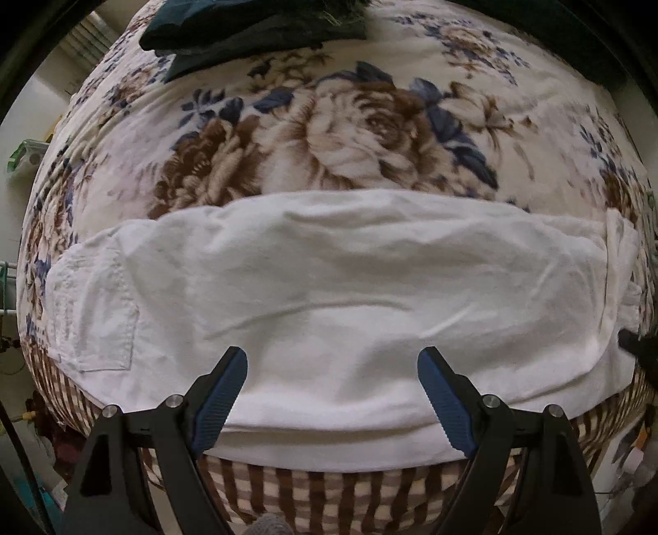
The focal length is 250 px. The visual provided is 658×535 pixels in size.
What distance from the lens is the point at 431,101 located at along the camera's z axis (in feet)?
0.72

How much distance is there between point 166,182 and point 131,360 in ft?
0.65

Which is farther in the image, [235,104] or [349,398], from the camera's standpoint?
[235,104]

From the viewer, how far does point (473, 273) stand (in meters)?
0.18

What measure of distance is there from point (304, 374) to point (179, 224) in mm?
159

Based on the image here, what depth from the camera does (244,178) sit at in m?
0.23

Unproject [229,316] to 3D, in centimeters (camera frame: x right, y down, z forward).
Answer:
(-7.9, 2.9, 18.0)

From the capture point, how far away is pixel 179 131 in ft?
0.79

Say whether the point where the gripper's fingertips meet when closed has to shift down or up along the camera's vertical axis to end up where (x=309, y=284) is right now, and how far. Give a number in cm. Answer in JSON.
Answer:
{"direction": "up", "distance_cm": 3.0}

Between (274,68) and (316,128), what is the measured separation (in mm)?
139

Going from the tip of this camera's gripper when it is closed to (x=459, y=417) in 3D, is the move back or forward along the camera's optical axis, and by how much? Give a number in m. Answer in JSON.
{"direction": "back", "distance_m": 0.061}

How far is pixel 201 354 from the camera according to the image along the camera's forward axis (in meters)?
0.18

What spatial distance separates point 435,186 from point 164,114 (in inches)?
14.93

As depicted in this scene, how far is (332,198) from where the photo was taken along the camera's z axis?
0.18 meters

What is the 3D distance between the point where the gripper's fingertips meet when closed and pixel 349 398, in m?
0.07

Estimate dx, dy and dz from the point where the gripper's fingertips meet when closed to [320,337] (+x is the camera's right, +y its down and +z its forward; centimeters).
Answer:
(-0.8, 0.9, 5.2)

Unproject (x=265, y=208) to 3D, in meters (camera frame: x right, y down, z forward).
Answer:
(-0.050, -0.053, 0.182)

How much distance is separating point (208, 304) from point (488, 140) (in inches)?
12.77

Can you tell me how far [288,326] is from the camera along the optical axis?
0.602 feet

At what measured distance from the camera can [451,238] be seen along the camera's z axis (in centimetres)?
17.3

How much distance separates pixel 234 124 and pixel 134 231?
163mm

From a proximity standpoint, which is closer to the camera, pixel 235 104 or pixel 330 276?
pixel 330 276

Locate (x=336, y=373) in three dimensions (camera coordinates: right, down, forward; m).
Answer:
(0.003, 0.070, 0.177)

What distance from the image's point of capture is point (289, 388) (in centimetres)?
18.1
